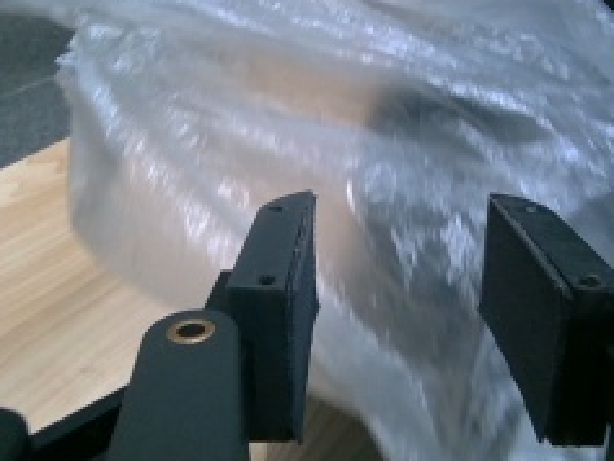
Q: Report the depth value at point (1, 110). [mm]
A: About 1342mm.
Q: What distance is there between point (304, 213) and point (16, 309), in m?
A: About 0.353m.
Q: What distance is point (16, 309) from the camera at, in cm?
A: About 39.0cm.
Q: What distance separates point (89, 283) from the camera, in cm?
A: About 41.5cm.
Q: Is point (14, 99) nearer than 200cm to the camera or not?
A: Yes.
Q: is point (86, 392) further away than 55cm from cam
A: No.
